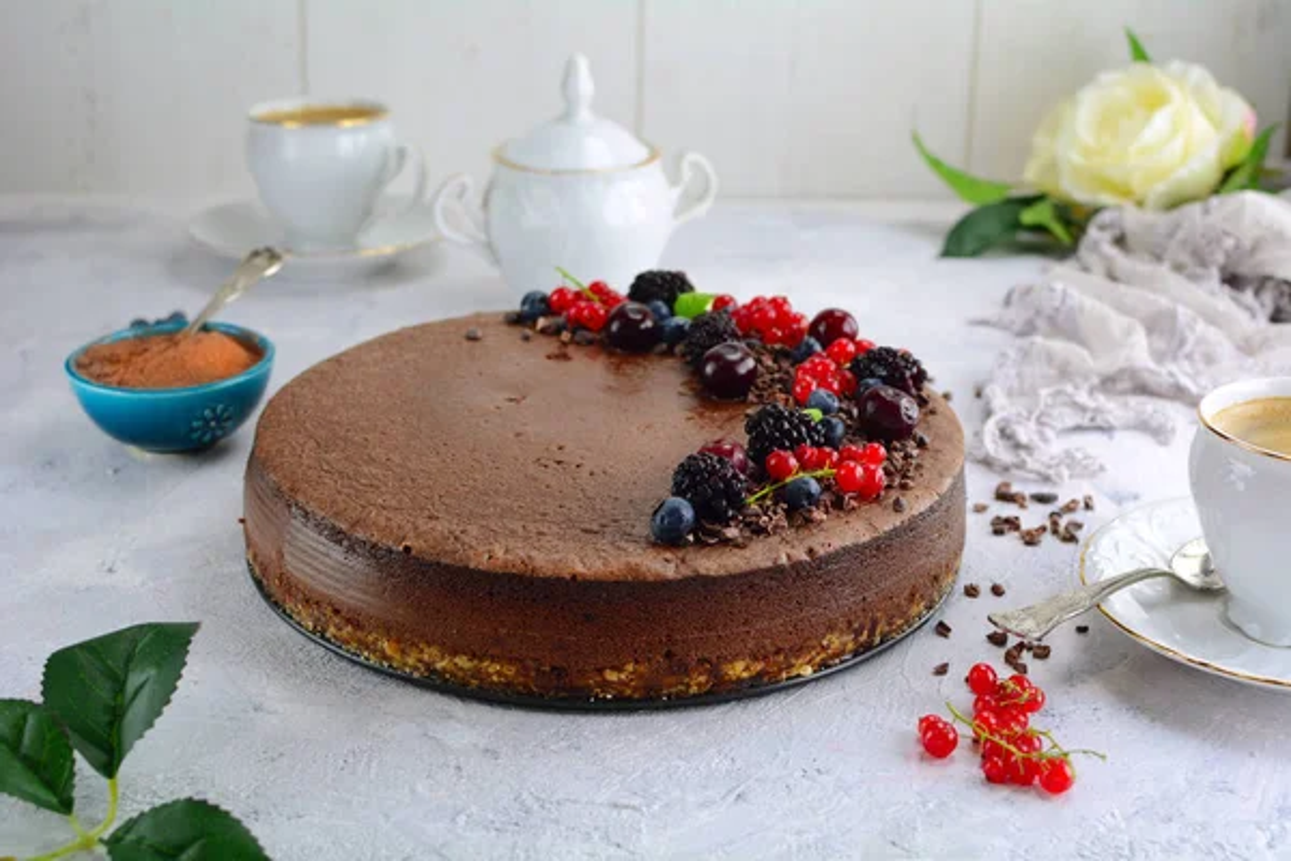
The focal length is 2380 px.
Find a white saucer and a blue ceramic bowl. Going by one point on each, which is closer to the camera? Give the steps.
White saucer: pixel (265, 231), depth: about 130.7 cm
Blue ceramic bowl: pixel (173, 405), depth: about 101.8 cm
Compare the depths: 101.8 < 130.7
Answer: blue ceramic bowl
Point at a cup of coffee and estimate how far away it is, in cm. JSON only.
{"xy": [328, 168], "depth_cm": 124.1}
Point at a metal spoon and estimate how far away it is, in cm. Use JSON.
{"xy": [1098, 593], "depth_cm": 87.8}
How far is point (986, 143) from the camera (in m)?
1.46
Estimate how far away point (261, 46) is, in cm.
139.8
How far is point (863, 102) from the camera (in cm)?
144.5
